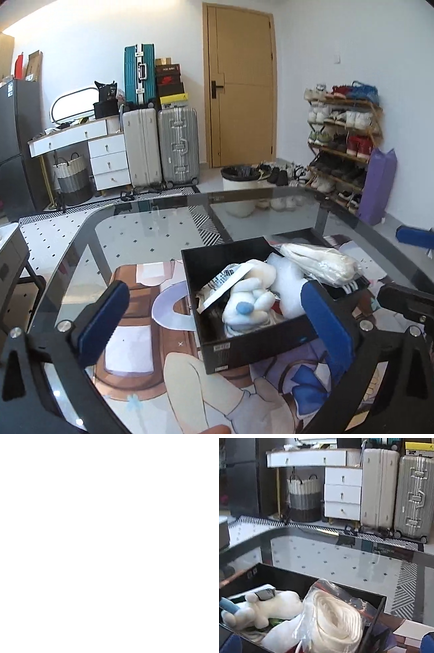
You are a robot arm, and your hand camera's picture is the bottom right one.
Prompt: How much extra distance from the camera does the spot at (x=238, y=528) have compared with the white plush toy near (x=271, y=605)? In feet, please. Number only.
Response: 6.1

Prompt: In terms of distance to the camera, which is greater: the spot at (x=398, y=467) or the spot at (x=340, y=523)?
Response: spot at (x=340, y=523)

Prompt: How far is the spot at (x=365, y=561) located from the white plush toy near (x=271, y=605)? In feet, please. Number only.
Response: 1.0

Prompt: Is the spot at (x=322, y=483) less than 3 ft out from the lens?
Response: No

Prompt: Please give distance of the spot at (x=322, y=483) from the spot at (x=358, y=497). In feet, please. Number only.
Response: 1.5

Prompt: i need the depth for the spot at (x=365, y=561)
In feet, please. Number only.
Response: 1.6

